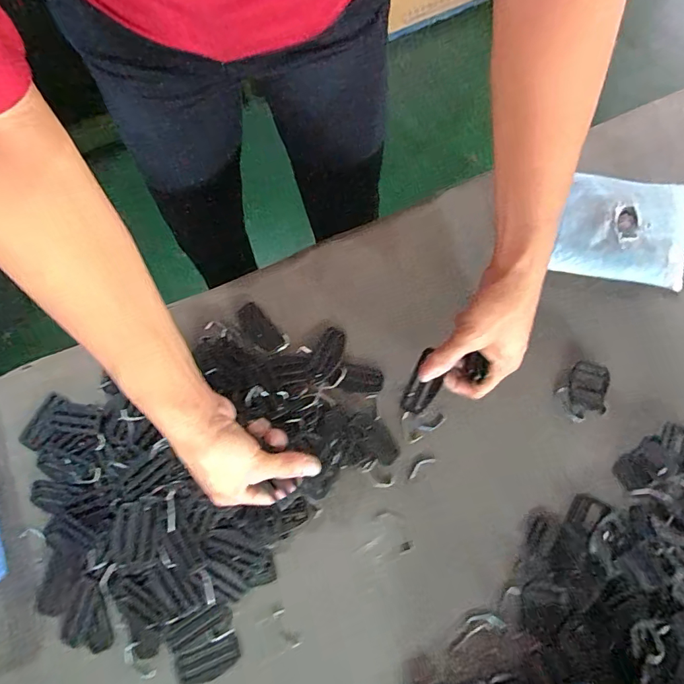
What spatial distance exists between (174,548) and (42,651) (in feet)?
0.51

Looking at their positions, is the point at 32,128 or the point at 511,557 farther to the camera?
the point at 511,557

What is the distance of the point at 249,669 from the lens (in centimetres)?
38.0

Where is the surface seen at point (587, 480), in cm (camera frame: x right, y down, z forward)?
(23.8, 13.4, 40.9)

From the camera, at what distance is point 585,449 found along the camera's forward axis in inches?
16.40

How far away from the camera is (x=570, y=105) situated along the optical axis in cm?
26.4

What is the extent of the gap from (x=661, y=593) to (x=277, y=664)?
34.4 centimetres

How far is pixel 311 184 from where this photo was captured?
57.4cm

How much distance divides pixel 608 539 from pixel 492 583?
0.11 metres

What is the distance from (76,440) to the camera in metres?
0.42

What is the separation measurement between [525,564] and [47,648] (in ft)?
1.46

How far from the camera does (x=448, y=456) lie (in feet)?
1.37

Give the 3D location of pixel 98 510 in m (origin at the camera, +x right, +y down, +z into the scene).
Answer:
(-0.231, 0.160, 0.401)

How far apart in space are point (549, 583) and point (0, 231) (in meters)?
0.50

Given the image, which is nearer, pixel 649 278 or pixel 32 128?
pixel 32 128

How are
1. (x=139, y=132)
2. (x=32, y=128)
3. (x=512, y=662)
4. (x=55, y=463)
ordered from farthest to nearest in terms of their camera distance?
(x=139, y=132) → (x=55, y=463) → (x=512, y=662) → (x=32, y=128)

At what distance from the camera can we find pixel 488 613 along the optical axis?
1.255 feet

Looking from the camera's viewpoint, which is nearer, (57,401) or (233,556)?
(233,556)

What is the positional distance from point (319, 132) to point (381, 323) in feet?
0.84

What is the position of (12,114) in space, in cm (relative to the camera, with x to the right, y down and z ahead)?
(-18.2, -12.6, 23.4)

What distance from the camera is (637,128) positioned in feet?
1.71

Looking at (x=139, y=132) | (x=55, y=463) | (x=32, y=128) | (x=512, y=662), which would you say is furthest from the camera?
(x=139, y=132)

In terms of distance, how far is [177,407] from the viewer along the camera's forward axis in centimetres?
28.6
